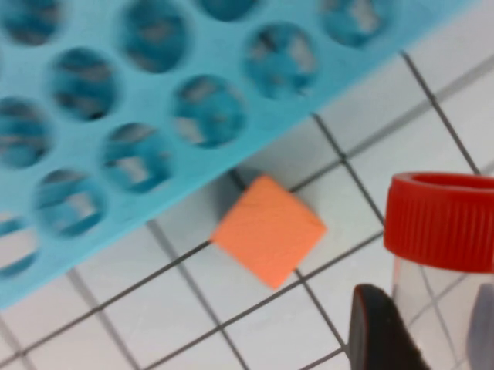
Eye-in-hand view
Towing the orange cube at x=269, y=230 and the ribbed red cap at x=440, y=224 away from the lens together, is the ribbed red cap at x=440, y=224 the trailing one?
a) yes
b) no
a
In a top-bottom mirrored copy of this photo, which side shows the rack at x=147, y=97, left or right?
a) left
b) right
a
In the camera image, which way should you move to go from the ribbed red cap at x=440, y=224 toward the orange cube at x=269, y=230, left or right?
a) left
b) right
a
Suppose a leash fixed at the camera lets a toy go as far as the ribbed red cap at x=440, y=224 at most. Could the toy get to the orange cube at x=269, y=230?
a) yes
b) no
b
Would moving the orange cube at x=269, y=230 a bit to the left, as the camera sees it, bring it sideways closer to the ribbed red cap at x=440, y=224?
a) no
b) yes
a
